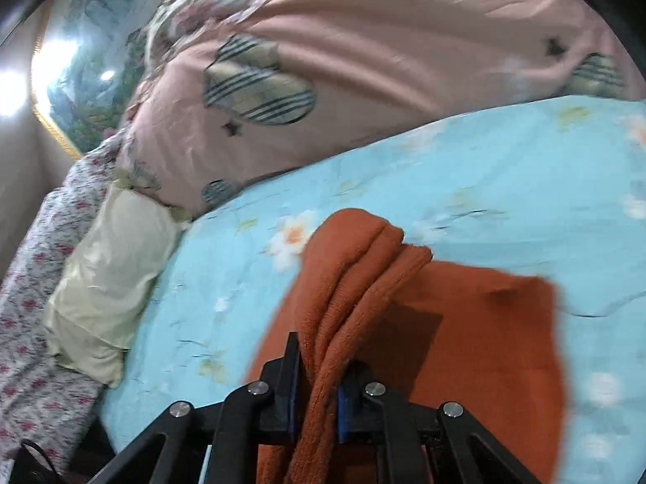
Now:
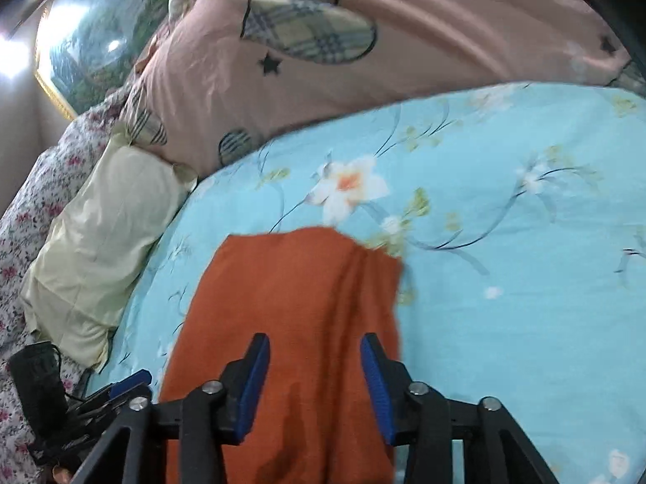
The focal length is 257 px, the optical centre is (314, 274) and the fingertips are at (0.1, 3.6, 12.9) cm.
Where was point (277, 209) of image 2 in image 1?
[248, 255]
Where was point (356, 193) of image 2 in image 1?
[299, 245]
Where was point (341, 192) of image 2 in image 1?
[289, 244]
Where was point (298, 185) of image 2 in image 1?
[262, 235]
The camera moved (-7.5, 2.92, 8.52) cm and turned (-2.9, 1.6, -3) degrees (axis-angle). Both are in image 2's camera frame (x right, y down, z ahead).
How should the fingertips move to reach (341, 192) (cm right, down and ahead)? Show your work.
Same point in image 1: (289, 244)
Lens distortion: small
Without the rotation = (289, 244) rotated by (2.9, -1.6, 3) degrees = (283, 229)
Shift in x = 283 − 341 = -58 px
Pixels from centre = 283 − 314 = -31 px
Depth = (focal length × move right − pixels from centre × move ahead) / shift = (257 × (-7.5) − (-31) × 8.52) / (-58) = (-1927.5 − (-264.12)) / (-58) = -1663.38 / (-58) = 28.7 cm
Right of the camera ≈ 3.1 cm
Down from the camera ≈ -9.6 cm
From the fingertips = (right, down, depth) − fingertips = (3.1, -9.6, 28.7) − (0.1, 3.6, 12.9) = (3.0, -13.2, 15.8) cm
Between the fingers? no
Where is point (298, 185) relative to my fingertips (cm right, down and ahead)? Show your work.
Same point in image 1: (262, 235)
Lens distortion: small
Without the rotation = (262, 235) rotated by (2.9, -1.6, 3) degrees = (256, 218)
Shift in x = 256 − 298 = -42 px
Pixels from centre = 256 − 314 = -58 px
Depth = (focal length × move right − pixels from centre × move ahead) / shift = (257 × (-7.5) − (-58) × 8.52) / (-42) = (-1927.5 − (-494.16)) / (-42) = -1433.34 / (-42) = 34.1 cm
Right of the camera ≈ -2.3 cm
Down from the camera ≈ -12.4 cm
From the fingertips = (right, down, depth) − fingertips = (-2.3, -12.4, 34.1) − (0.1, 3.6, 12.9) = (-2.4, -16.0, 21.2) cm
Between the fingers? no
